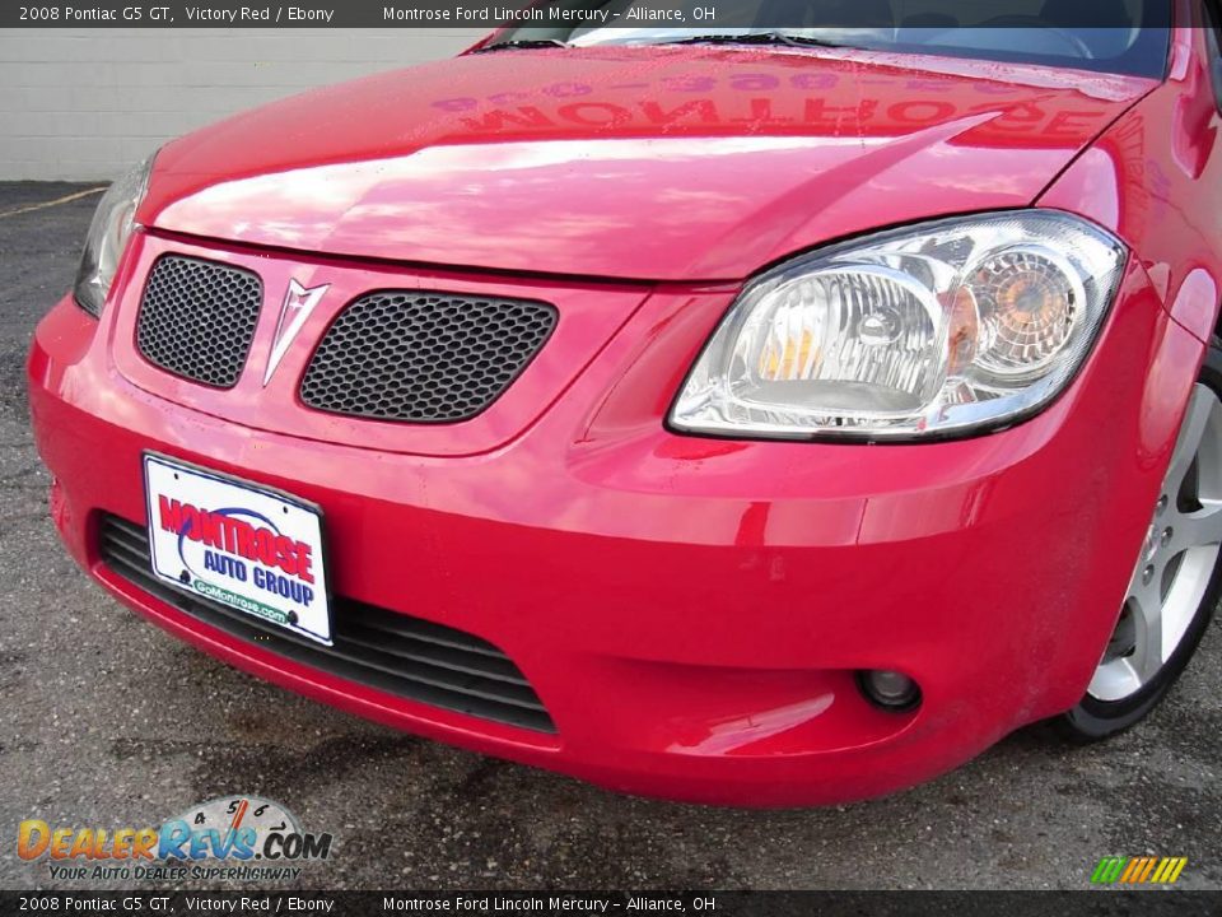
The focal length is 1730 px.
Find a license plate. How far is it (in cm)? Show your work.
Location: (238, 545)
Edges: (144, 479), (330, 609)
Size in pixels = √((330 - 144)² + (609 - 479)²) = 227 px
Real size ≈ 26.5 cm
Distance from the camera = focal length · real size / size in pixels = 1730 · 26.5 / 227 = 202.0 cm
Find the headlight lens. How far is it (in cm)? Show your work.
Location: (910, 333)
Edges: (681, 394), (1120, 271)
Size in pixels = √((1120 - 681)² + (394 - 271)²) = 456 px
Real size ≈ 49.4 cm
Distance from the camera = focal length · real size / size in pixels = 1730 · 49.4 / 456 = 187.4 cm
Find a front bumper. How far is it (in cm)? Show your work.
Location: (689, 555)
Edges: (56, 511), (1116, 591)
Size in pixels = √((1116 - 56)² + (591 - 511)²) = 1063 px
Real size ≈ 115.5 cm
Distance from the camera = focal length · real size / size in pixels = 1730 · 115.5 / 1063 = 188.0 cm
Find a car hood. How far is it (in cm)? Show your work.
Location: (628, 161)
Edges: (147, 199), (1147, 84)
Size in pixels = √((1147 - 147)² + (199 - 84)²) = 1007 px
Real size ≈ 121.5 cm
Distance from the camera = focal length · real size / size in pixels = 1730 · 121.5 / 1007 = 208.7 cm
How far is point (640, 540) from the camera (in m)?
1.795
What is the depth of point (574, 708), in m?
1.900
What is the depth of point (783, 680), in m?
1.883
